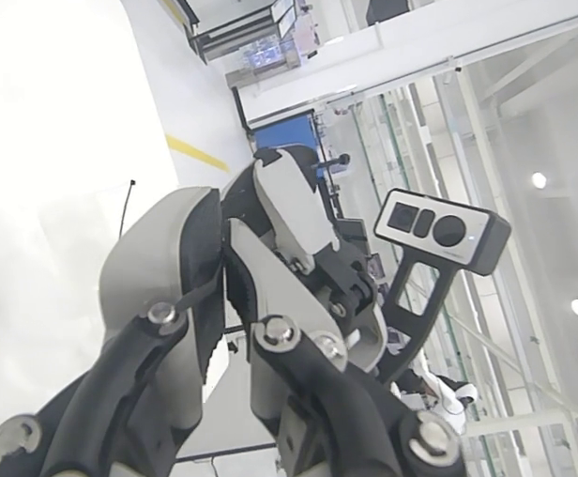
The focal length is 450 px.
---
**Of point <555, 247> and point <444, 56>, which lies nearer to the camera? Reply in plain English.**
Closer: point <444, 56>

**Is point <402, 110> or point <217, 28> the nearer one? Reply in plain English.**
That's point <217, 28>.

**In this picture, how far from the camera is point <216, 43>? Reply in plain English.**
Around 3.55 m.

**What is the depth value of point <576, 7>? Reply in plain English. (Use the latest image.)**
2.64 m or so.

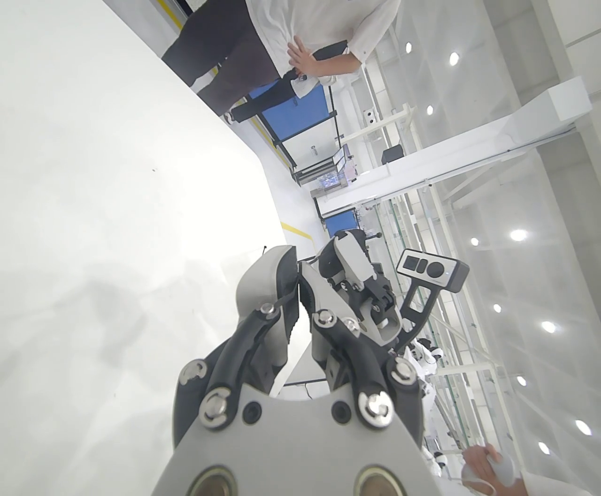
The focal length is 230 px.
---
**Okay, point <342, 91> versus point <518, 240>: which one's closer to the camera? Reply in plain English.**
Looks like point <518, 240>.

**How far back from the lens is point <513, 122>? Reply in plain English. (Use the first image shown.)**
Roughly 4.12 m from the viewpoint.

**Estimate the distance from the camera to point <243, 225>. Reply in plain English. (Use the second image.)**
That's 0.48 m.

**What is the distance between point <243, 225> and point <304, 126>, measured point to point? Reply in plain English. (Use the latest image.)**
Looks like 2.74 m.

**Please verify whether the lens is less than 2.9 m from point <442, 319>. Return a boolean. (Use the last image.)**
False

